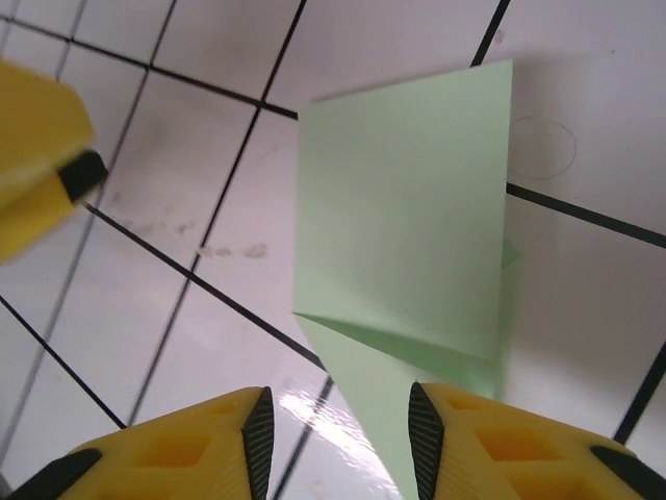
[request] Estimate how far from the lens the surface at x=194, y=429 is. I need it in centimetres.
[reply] 7.1 centimetres
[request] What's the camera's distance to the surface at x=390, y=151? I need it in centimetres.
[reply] 17.7 centimetres
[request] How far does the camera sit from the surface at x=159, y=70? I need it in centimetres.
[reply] 25.8 centimetres
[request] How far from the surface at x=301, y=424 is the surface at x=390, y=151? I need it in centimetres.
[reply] 12.9 centimetres
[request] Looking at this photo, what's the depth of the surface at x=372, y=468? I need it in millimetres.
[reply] 171 millimetres
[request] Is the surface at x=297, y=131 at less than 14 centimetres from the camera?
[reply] no
